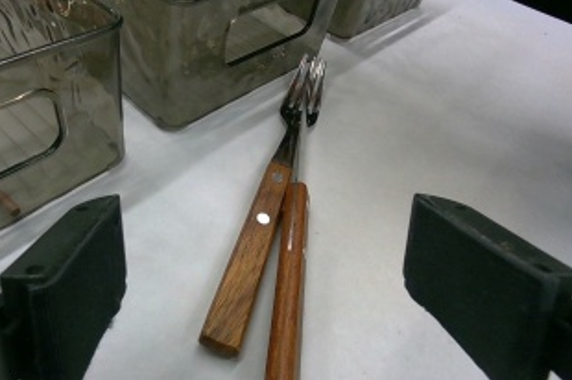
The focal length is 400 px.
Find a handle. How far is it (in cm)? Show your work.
Position in the image: (224, 327)
Edge pixels: (233, 253), (265, 264)
Size in pixels = √((265 - 233)² + (264 - 253)²) = 34 px
True size ≈ 1.4 cm
Distance from the camera = focal length × true size / size in pixels = 400 × 1.4 / 34 = 16.5 cm
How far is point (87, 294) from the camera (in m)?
0.076
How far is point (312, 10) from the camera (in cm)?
25.5
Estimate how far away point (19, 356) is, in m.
0.064
